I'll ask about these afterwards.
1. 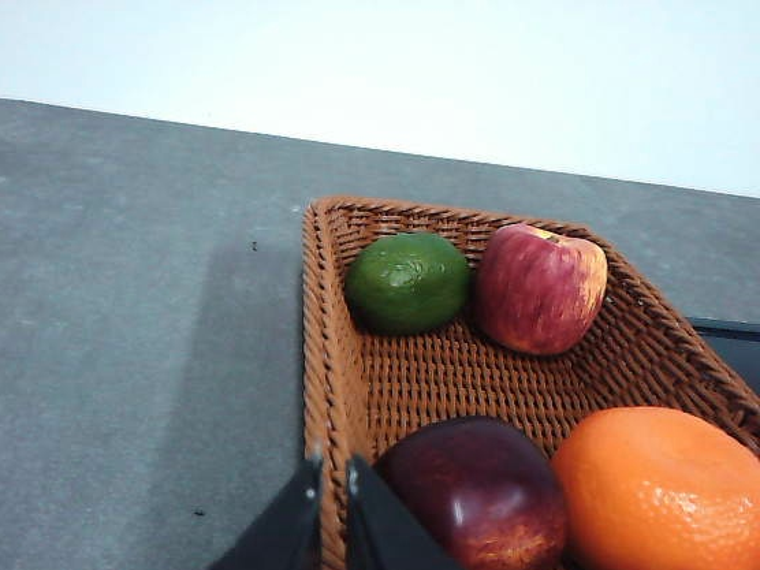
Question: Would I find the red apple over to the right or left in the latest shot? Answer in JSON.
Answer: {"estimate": "right"}

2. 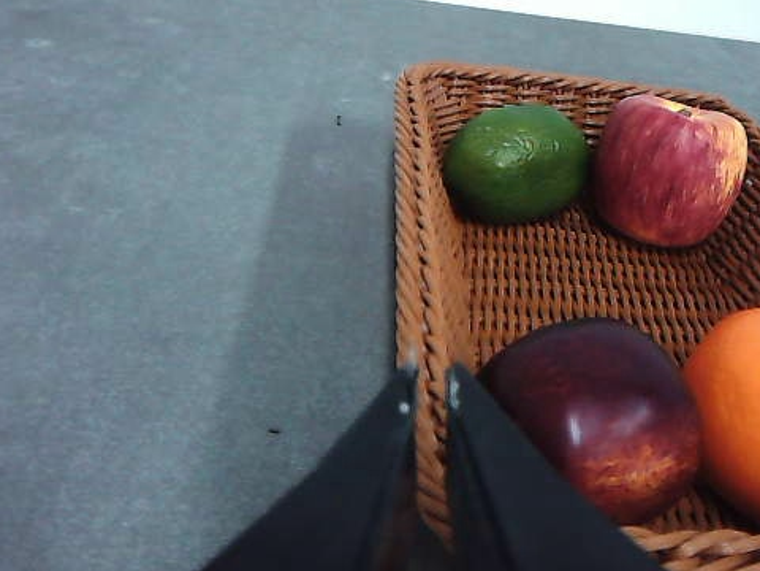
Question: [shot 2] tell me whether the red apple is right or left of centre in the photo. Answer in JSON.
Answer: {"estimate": "right"}

